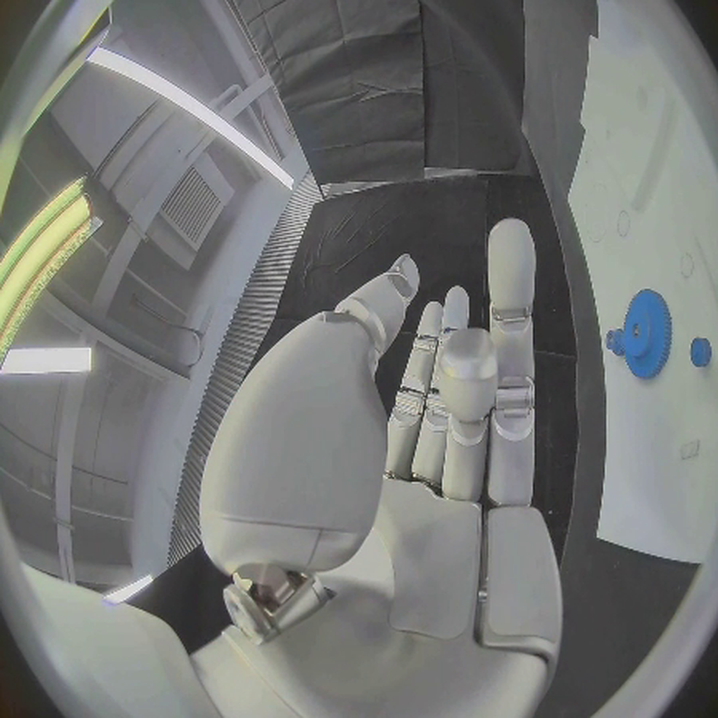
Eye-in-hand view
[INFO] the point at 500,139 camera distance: 86.6 centimetres
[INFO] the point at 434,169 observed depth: 116.6 centimetres
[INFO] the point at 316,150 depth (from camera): 116.1 centimetres
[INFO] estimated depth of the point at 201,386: 125.1 centimetres
